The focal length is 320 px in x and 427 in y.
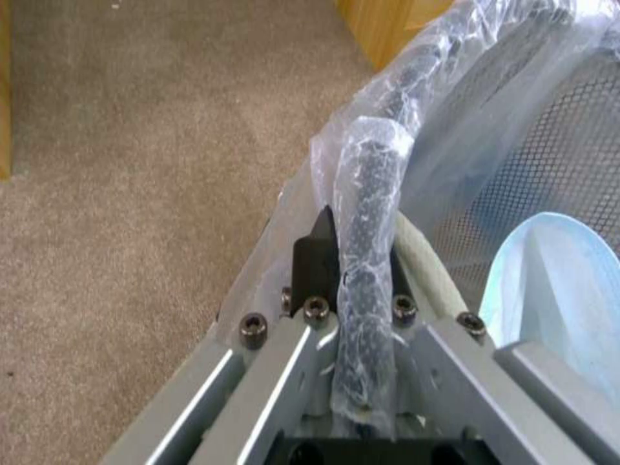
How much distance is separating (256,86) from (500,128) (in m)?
0.478

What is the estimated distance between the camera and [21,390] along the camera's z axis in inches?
12.72

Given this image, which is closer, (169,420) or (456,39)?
(169,420)

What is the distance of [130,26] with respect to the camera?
0.560 meters

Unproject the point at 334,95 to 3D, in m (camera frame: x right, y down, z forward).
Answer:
(0.049, -0.201, 0.609)

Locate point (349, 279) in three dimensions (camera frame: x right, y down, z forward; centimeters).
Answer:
(1.2, 1.1, 9.6)

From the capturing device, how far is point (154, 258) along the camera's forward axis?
1.348ft

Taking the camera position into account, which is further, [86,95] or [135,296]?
[86,95]

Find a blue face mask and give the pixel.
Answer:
[555,278]

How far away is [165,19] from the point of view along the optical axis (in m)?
0.588

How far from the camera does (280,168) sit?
512 millimetres

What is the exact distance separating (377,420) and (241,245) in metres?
0.377

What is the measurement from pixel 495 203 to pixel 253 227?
33.0cm

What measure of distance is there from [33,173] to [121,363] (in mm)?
237

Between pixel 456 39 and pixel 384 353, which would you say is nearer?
pixel 384 353

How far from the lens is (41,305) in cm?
35.7

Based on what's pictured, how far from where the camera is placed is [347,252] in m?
0.099

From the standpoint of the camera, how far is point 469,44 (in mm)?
115
